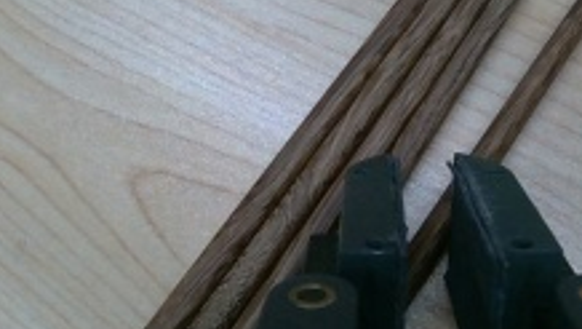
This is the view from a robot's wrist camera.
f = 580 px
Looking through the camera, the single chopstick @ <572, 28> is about 11.8 cm away.
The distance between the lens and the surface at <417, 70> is 11.9 cm.
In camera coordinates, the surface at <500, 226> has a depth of 7.4 cm.
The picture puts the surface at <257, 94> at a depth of 12.8 cm.
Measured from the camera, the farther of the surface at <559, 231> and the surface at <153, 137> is the surface at <153, 137>.
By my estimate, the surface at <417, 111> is 11.7 cm from the camera.
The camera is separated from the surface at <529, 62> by 11.9 cm.
